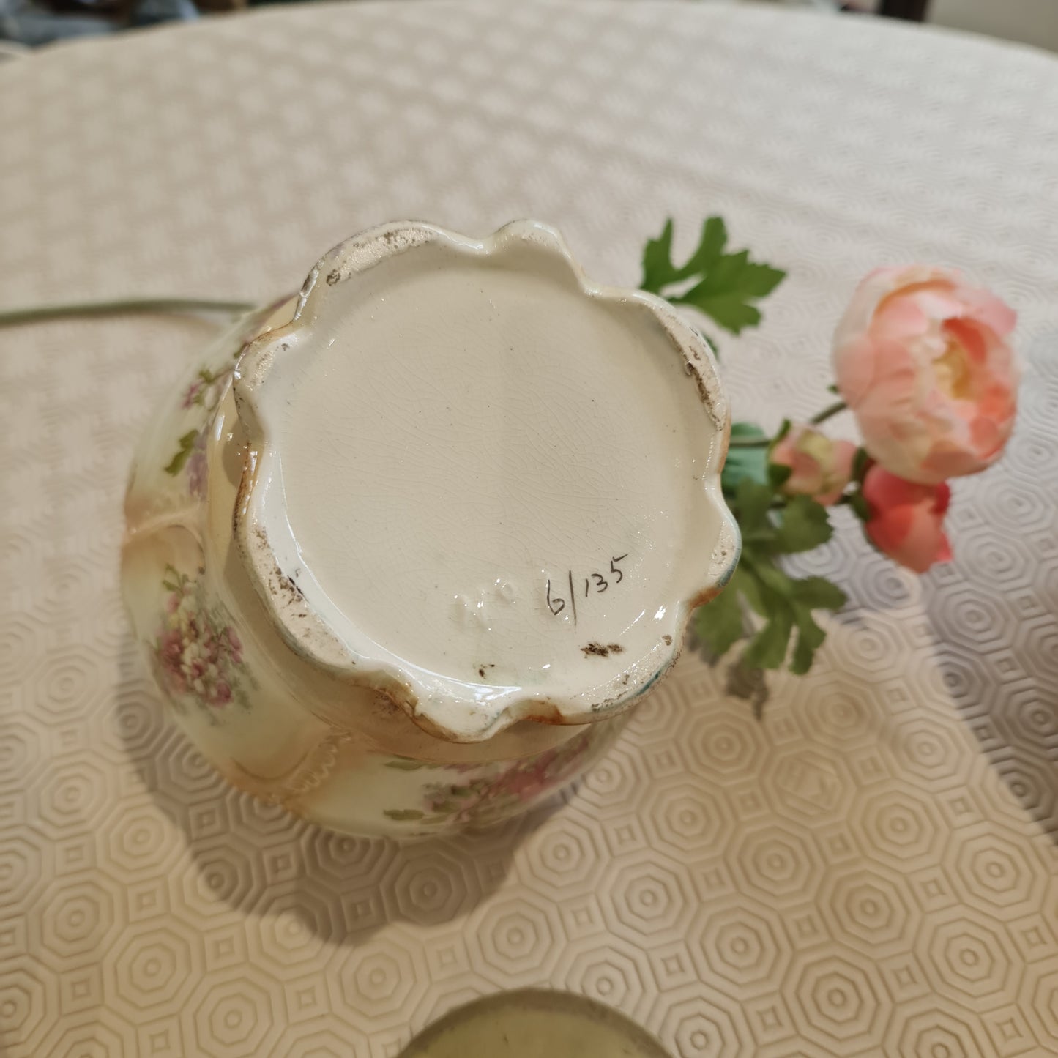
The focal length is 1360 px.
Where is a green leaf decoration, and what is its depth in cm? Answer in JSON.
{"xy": [712, 276], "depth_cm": 37.7}
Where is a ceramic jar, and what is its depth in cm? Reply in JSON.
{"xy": [427, 527], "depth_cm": 27.6}
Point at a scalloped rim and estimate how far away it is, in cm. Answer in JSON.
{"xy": [398, 670], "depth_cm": 25.8}
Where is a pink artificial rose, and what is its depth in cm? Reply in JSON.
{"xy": [927, 373], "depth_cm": 32.9}
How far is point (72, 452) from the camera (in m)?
0.432
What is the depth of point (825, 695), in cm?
39.6
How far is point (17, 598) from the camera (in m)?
0.397
